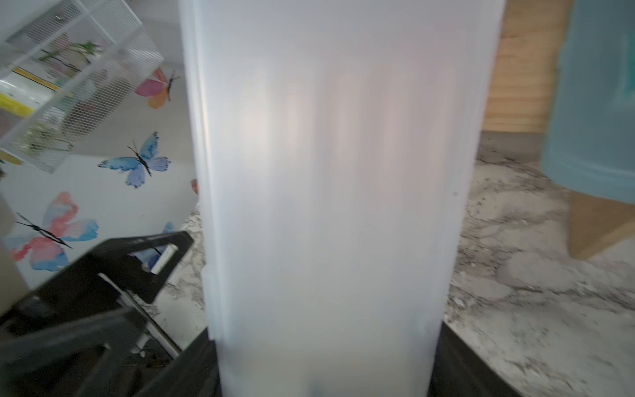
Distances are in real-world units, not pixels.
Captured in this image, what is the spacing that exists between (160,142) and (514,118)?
716mm

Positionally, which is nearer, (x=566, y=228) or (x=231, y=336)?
(x=231, y=336)

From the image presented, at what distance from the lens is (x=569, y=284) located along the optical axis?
27.8 cm

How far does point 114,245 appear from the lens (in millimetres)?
183

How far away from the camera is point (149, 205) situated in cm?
59.1

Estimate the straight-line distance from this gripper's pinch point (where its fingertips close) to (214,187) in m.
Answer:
0.070

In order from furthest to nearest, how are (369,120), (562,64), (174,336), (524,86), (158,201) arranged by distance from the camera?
1. (158,201)
2. (174,336)
3. (524,86)
4. (562,64)
5. (369,120)

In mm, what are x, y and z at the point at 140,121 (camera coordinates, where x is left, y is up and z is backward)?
(442, 174, -546)

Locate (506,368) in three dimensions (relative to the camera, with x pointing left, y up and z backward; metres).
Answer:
(-0.221, -0.188, -0.261)

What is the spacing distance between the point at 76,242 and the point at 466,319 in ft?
2.484

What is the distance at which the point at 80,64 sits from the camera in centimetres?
40.0

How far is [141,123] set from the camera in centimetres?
55.0

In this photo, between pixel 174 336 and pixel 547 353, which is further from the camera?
pixel 174 336

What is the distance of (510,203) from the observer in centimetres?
34.6

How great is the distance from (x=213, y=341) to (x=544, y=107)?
10.56 inches

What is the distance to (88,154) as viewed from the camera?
48.2 cm

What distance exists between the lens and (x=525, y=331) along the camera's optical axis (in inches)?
10.66

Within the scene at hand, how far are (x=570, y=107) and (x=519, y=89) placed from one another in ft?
0.169

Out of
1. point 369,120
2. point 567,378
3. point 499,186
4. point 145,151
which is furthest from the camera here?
point 145,151

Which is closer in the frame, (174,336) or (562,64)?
(562,64)

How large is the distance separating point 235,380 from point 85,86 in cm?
46.6

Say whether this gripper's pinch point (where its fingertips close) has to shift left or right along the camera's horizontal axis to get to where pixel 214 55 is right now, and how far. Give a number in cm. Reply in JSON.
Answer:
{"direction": "left", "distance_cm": 2.5}

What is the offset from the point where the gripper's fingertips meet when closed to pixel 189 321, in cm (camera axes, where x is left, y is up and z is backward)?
(26.2, -18.2, -35.1)

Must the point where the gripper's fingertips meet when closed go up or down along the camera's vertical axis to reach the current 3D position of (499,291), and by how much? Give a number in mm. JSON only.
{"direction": "down", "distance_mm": 68}

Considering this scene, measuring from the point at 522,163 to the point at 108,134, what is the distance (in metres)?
0.832

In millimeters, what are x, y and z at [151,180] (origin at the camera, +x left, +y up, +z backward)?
(443, 41, -587)

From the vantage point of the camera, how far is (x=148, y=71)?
40.7 cm
